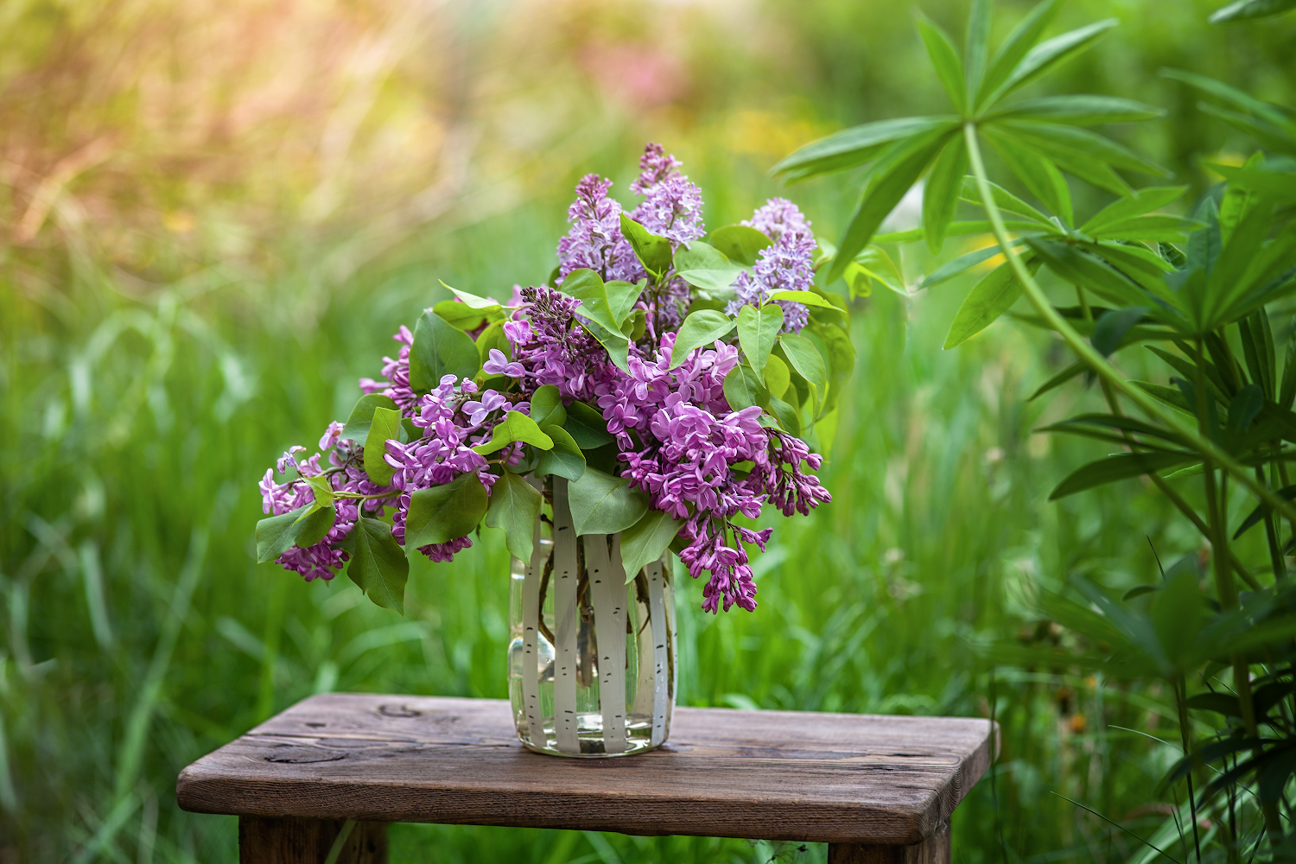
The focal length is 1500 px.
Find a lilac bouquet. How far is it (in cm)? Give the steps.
Location: (588, 403)
Edges: (257, 537), (842, 300)
Span in the image = √((842 - 257)² + (537 - 300)²) = 631 px
Real span ≈ 31.5 cm
Distance from the camera = focal length · real span / span in the image = 1500 · 31.5 / 631 = 74.9 cm
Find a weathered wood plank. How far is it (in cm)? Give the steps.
Location: (612, 791)
Edges: (191, 765), (981, 772)
Span in the image = √((981 - 191)² + (772 - 765)²) = 790 px
Real span ≈ 41.3 cm
Distance from the camera = focal length · real span / span in the image = 1500 · 41.3 / 790 = 78.4 cm
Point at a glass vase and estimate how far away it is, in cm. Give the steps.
Location: (588, 643)
Edges: (560, 477), (606, 754)
Span in the image = √((606 - 560)² + (754 - 477)²) = 281 px
Real span ≈ 15.1 cm
Distance from the camera = focal length · real span / span in the image = 1500 · 15.1 / 281 = 80.6 cm
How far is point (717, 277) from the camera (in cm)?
75.9
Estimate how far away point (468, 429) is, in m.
0.725
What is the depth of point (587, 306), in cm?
72.8
